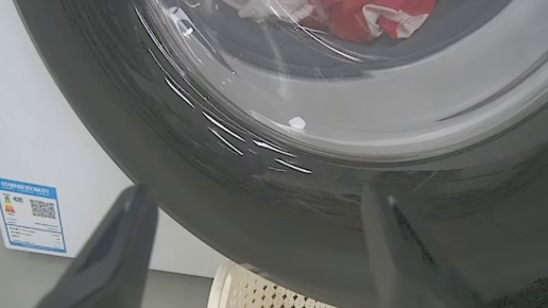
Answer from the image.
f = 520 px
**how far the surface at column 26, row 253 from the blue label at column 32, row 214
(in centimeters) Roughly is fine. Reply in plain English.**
The vector from the surface at column 26, row 253 to the blue label at column 32, row 214 has a length of 10 cm.

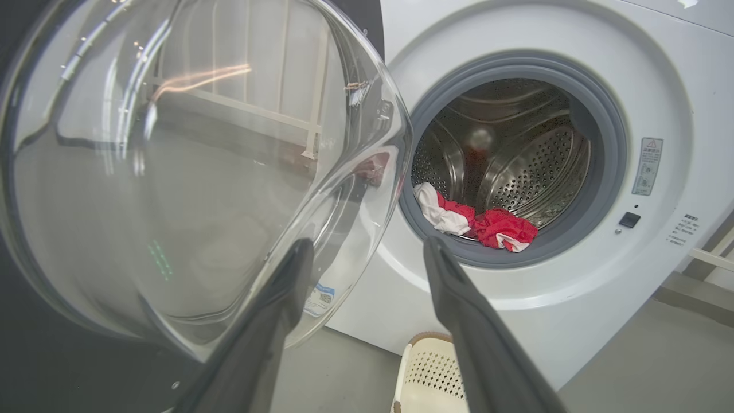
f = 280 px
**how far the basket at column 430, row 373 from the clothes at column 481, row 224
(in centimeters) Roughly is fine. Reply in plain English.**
The vector from the basket at column 430, row 373 to the clothes at column 481, row 224 has a length of 34 cm.

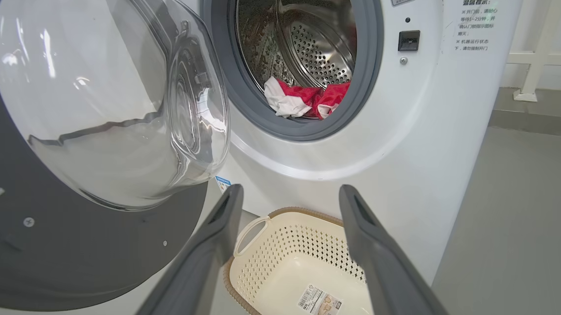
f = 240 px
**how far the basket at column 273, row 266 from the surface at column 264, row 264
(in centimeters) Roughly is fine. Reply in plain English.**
The vector from the basket at column 273, row 266 to the surface at column 264, row 264 has a length of 4 cm.

